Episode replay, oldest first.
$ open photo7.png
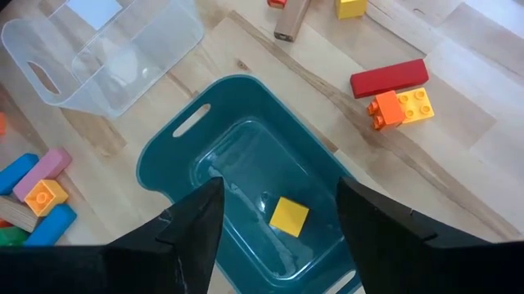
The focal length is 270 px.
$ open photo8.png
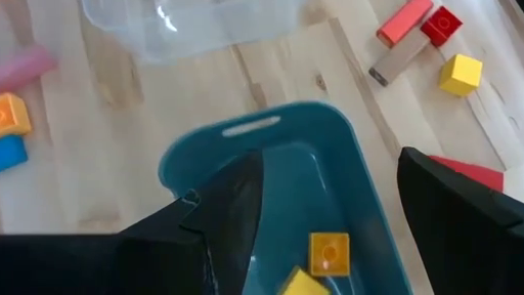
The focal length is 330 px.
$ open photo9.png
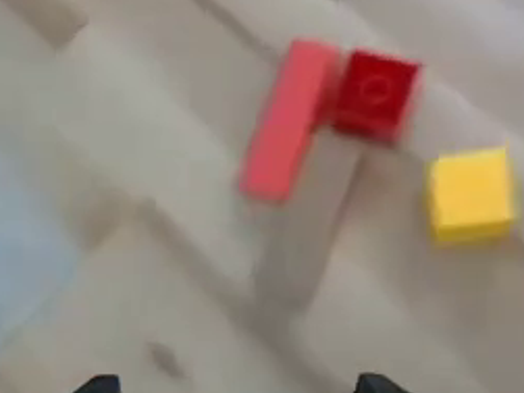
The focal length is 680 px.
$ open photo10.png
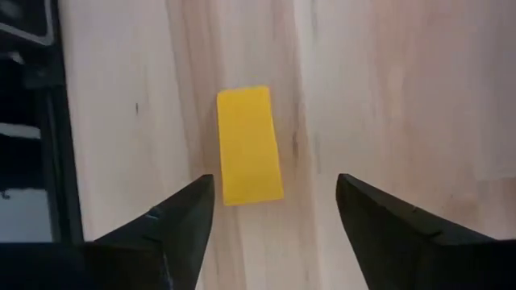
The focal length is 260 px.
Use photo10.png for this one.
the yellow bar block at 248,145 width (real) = 0.03 m
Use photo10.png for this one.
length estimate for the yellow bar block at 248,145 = 0.06 m
